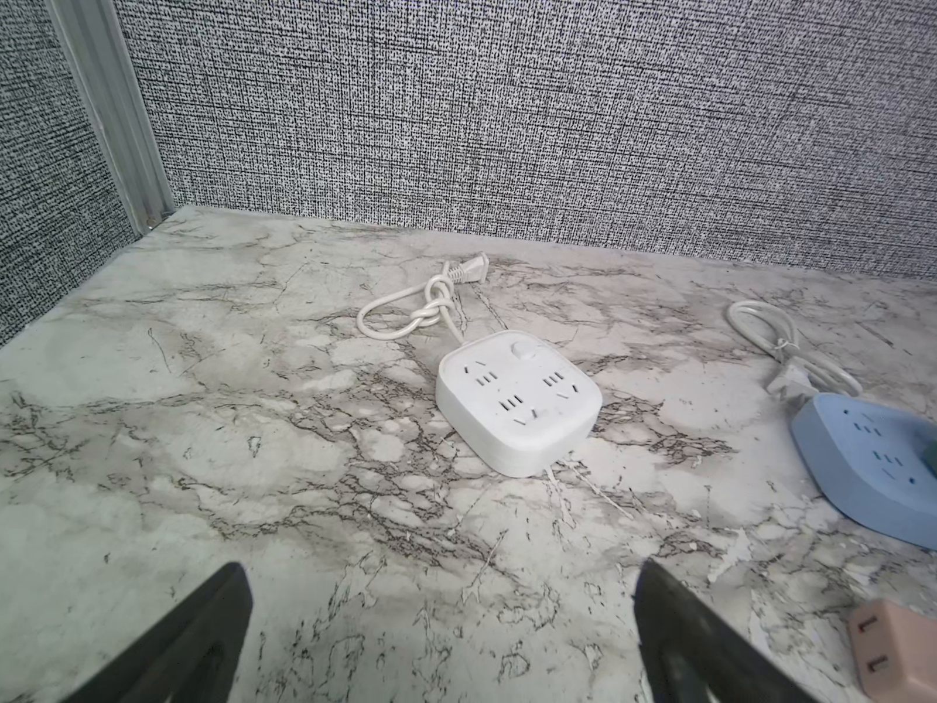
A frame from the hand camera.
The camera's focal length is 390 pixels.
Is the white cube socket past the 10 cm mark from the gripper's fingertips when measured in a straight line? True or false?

true

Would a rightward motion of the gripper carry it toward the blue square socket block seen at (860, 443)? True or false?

true

